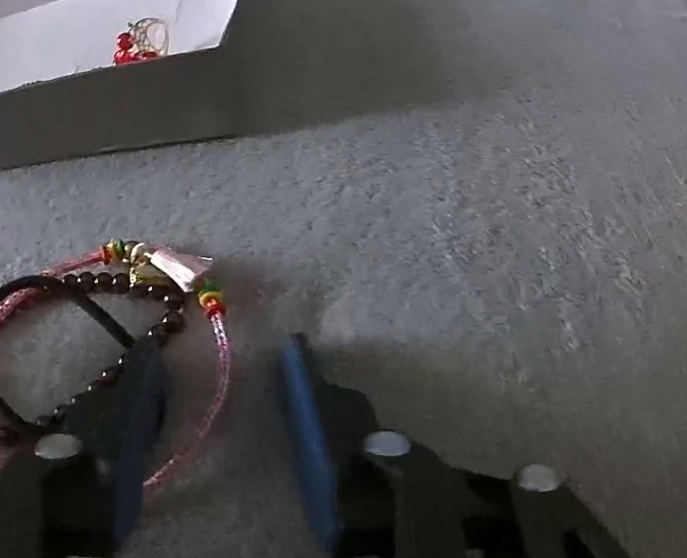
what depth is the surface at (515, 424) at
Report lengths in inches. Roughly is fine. 4
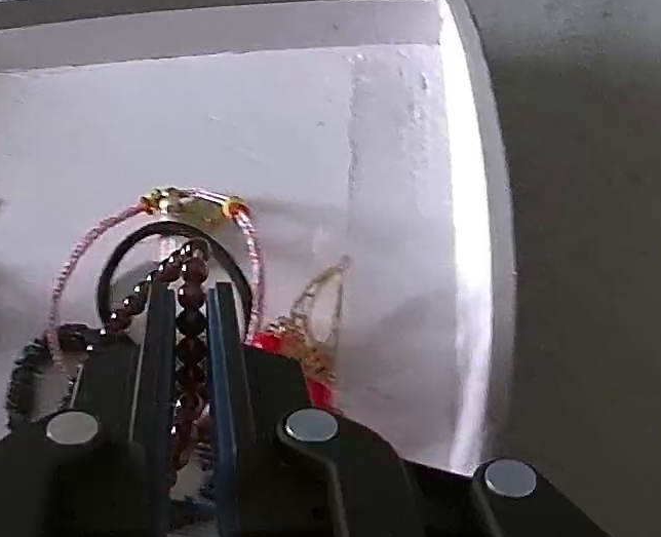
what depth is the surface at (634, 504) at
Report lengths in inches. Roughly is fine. 5
